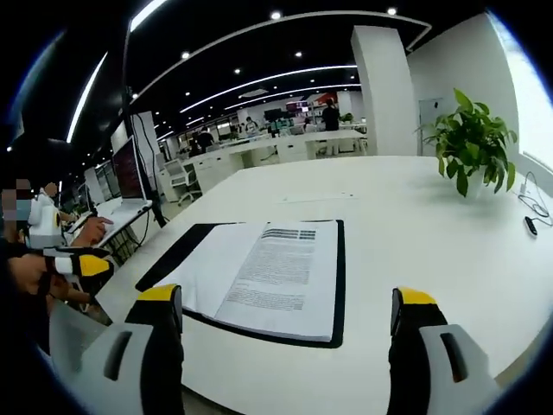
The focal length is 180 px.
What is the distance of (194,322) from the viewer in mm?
247

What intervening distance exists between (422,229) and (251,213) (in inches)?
19.78

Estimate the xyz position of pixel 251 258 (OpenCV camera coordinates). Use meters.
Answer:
(-0.068, 0.097, 0.370)

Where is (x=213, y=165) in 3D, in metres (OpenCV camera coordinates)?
(-1.086, -0.732, 2.646)

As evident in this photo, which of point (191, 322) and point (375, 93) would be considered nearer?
point (191, 322)

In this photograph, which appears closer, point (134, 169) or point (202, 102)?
point (134, 169)

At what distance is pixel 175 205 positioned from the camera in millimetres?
3078

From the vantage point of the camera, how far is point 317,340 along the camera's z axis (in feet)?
0.648

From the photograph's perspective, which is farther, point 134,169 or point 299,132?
point 299,132

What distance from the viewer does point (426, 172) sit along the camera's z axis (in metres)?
0.643

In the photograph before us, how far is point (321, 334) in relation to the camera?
197 mm

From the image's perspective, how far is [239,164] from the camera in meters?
2.909

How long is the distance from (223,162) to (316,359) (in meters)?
2.779

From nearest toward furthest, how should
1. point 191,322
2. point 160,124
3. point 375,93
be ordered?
1. point 191,322
2. point 375,93
3. point 160,124

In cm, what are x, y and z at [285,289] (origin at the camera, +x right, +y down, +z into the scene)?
(0.4, 12.6, 28.2)

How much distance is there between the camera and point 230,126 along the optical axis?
18.578 feet

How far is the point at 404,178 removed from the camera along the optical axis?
2.035 ft

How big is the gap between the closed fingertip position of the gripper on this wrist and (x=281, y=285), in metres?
0.177

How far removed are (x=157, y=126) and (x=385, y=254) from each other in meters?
6.999

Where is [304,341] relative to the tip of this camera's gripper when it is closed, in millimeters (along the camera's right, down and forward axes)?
(25, 114, 76)

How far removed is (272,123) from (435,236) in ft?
18.864

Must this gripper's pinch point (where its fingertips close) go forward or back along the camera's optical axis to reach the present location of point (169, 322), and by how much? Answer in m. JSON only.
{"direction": "back", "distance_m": 0.062}

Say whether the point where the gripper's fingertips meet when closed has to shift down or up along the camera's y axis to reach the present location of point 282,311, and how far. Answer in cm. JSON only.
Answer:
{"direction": "down", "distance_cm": 8.5}

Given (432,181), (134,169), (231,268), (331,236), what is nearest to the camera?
(231,268)

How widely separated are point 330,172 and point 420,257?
2.014ft

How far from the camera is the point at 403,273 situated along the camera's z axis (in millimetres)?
258

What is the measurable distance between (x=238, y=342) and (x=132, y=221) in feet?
1.708
